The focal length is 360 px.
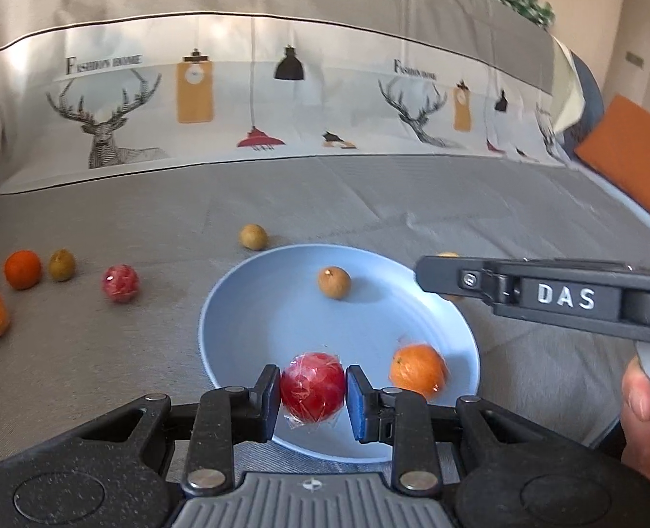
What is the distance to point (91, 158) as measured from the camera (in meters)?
0.441

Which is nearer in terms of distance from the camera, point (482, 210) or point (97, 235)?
point (97, 235)

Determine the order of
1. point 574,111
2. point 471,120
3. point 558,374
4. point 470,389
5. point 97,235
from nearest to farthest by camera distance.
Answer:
point 470,389
point 558,374
point 97,235
point 471,120
point 574,111

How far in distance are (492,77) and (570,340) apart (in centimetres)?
77.1

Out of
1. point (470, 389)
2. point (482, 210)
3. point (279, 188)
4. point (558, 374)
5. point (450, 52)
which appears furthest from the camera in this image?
point (450, 52)

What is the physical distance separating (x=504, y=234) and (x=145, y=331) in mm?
449

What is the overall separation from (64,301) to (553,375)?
426 mm

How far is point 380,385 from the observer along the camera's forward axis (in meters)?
0.236

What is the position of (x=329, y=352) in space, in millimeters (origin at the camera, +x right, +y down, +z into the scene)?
(3, 63, 254)

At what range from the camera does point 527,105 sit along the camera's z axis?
2.926ft

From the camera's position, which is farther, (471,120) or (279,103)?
(471,120)

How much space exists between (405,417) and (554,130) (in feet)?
4.289

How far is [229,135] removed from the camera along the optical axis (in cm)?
55.1

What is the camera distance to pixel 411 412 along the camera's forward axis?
87 millimetres

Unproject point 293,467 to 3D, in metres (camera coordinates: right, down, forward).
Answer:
(-0.017, 0.113, 0.179)

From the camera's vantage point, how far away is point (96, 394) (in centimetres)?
18.8

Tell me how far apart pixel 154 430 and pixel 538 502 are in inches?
3.30

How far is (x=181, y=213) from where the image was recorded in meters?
0.374

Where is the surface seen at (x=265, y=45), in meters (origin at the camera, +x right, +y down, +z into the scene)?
(-0.098, -0.376, 0.536)

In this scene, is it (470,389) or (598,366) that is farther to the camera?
(598,366)

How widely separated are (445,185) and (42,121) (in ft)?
2.139

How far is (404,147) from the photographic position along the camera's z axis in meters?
0.652

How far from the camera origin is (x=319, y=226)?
39.4 cm
